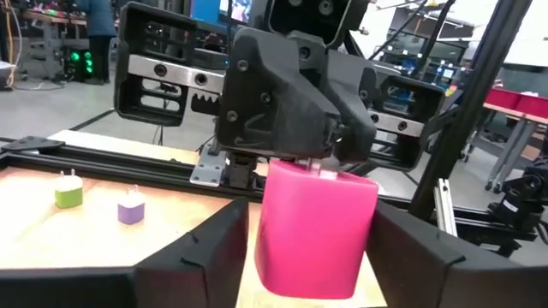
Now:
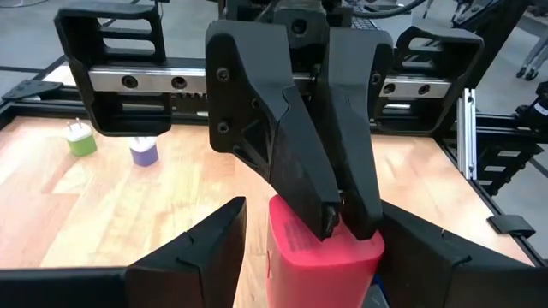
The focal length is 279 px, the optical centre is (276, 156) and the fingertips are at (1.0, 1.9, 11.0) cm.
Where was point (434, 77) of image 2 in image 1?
[410, 119]
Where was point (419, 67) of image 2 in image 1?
[397, 112]
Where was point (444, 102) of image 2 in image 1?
[420, 141]
